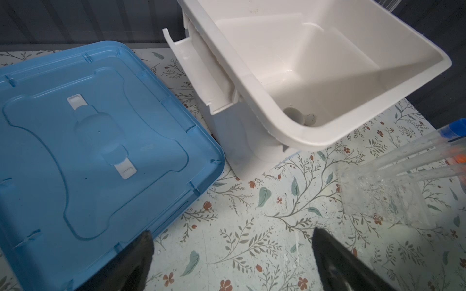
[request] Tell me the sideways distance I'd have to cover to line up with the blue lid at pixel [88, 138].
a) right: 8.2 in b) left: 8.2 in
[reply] b
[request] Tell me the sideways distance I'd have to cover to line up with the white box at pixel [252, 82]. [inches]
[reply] Right: 0.6 in.
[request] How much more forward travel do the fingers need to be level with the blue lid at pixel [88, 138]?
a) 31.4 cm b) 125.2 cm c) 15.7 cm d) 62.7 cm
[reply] c
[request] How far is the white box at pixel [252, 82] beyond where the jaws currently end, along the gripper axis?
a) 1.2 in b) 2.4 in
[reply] b
